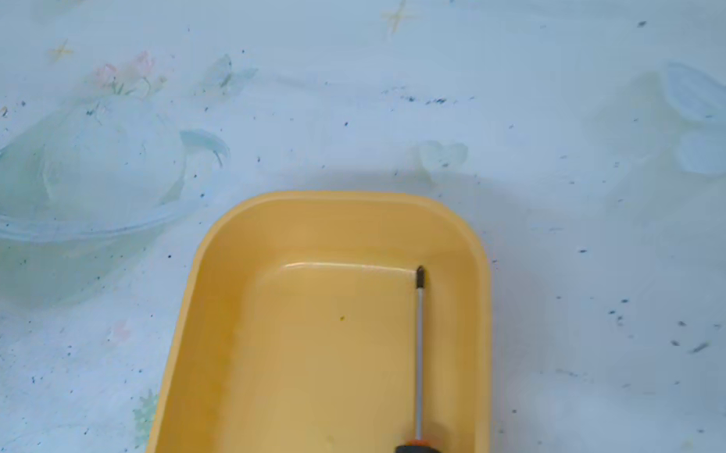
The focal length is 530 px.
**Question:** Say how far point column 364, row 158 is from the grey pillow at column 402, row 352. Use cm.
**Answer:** The camera can't see the grey pillow from here.

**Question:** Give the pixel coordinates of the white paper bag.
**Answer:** I can't find the white paper bag in this picture.

**Question:** At which pixel can you see the bin, and how far away, in cm?
**Answer:** column 286, row 420, 31.0cm

